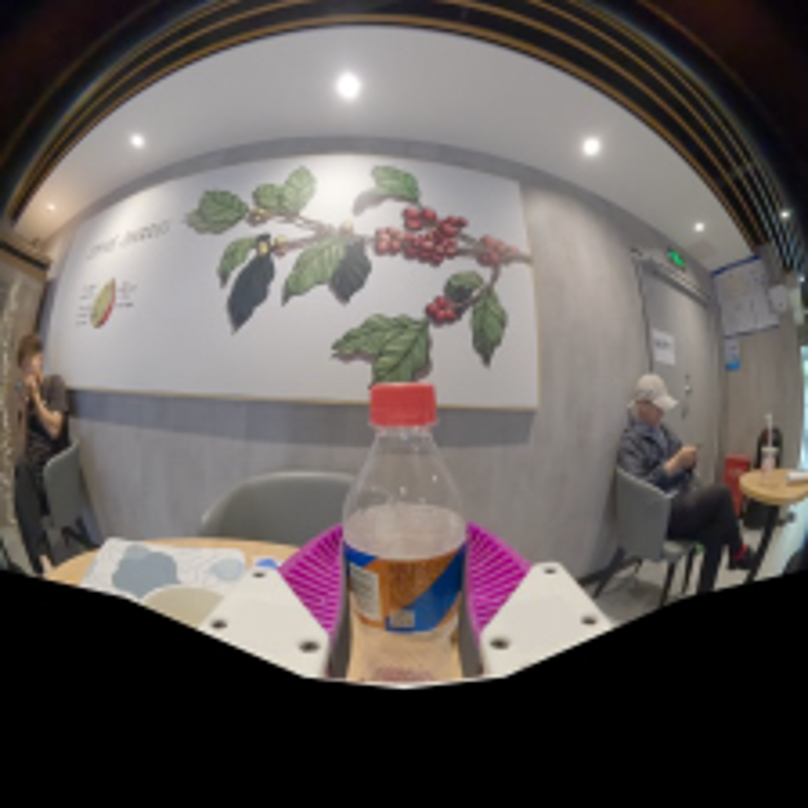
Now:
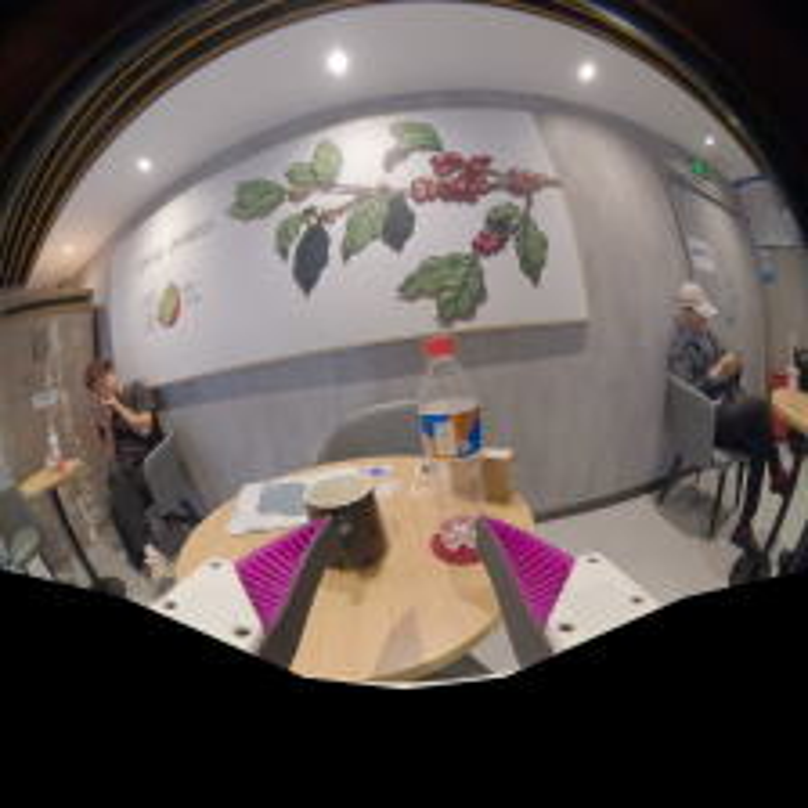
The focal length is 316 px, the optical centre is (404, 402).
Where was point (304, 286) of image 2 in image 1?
[235, 320]
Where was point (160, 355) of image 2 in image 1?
[84, 355]
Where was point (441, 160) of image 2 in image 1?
[414, 214]
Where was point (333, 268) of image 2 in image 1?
[270, 306]
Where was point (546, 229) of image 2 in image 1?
[508, 306]
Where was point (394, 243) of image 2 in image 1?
[342, 292]
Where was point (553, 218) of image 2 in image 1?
[517, 295]
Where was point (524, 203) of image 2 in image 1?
[490, 275]
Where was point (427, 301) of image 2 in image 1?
[363, 364]
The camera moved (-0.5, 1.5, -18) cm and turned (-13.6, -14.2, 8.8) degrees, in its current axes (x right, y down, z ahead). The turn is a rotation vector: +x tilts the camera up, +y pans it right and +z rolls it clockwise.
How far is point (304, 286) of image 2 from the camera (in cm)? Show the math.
In image 1: (235, 320)
Lens distortion: too large to triangulate
Depth by eye ~ 133.8 cm
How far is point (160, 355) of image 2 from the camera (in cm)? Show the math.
In image 1: (84, 355)
Lens distortion: too large to triangulate
Depth by eye ~ 148.2 cm
